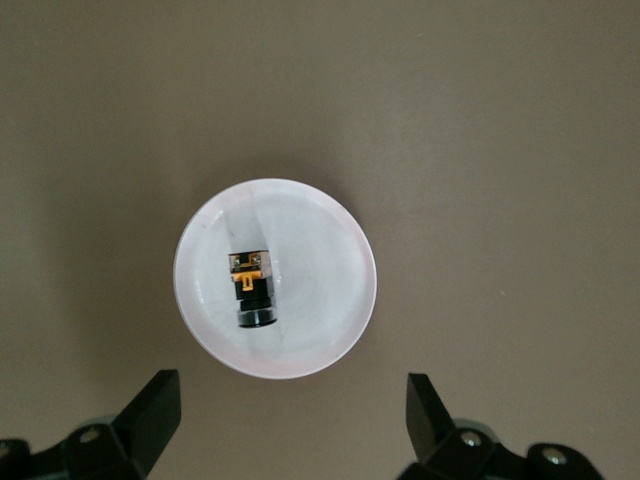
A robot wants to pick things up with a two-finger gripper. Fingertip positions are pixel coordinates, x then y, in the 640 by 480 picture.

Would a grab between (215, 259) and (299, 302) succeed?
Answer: Yes

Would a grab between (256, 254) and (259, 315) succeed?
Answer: No

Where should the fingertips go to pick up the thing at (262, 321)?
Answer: [[232, 287], [283, 279]]

